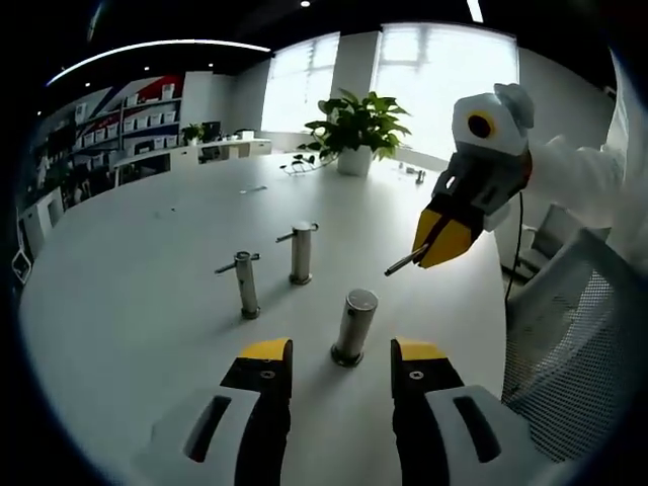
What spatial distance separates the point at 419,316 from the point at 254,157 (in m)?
1.143

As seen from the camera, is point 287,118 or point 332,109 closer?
point 332,109

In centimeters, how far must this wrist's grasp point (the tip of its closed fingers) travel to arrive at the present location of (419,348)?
4.5

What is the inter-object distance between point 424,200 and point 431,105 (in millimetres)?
2075

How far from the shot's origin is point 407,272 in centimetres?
27.7

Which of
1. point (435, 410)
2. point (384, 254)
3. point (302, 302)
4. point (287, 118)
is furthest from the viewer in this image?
point (287, 118)

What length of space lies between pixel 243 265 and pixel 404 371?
0.423 feet

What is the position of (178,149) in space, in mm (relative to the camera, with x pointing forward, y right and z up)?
(1982, -2029, 1262)

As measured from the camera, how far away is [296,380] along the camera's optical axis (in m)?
0.134

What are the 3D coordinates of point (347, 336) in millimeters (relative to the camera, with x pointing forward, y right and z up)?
(137, 7, -60)

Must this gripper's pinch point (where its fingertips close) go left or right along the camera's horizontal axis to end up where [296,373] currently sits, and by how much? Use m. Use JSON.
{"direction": "left", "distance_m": 0.034}

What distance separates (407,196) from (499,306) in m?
0.484

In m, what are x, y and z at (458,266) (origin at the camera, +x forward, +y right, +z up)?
(0.309, 0.195, -0.030)

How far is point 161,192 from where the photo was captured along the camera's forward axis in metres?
0.449

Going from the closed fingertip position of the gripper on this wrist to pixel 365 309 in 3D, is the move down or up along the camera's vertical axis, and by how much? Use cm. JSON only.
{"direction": "up", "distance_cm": 2.3}

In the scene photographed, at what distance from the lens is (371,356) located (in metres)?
0.161

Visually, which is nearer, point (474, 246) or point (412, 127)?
point (474, 246)

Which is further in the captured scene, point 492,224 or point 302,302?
point 302,302

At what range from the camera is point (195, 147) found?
2.174m

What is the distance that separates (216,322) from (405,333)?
0.176 meters

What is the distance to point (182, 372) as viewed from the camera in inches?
4.44

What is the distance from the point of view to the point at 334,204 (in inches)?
18.86

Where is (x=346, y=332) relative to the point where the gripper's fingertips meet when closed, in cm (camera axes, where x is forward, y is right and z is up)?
(2.1, 0.3, 0.2)

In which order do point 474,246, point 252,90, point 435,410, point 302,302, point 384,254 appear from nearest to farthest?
point 435,410 → point 302,302 → point 384,254 → point 474,246 → point 252,90

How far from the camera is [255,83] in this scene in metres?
3.465

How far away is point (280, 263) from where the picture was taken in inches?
10.17

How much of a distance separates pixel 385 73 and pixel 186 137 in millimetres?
2953
